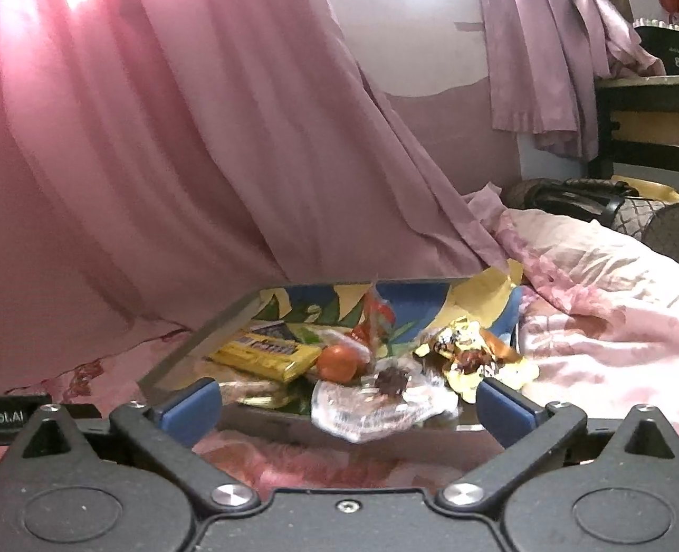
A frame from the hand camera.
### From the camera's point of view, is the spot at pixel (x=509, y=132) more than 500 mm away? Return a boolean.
True

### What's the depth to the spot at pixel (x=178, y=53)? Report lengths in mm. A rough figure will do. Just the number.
477

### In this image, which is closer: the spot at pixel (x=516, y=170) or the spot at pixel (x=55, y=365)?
spot at pixel (x=55, y=365)

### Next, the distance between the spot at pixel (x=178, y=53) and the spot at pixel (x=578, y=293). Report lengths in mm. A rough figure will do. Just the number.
607

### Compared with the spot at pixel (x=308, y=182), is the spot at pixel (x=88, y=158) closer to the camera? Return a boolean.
True

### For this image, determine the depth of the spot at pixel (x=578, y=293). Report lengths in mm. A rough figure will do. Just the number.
361

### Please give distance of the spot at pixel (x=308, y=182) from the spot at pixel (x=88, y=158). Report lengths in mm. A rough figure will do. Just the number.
349

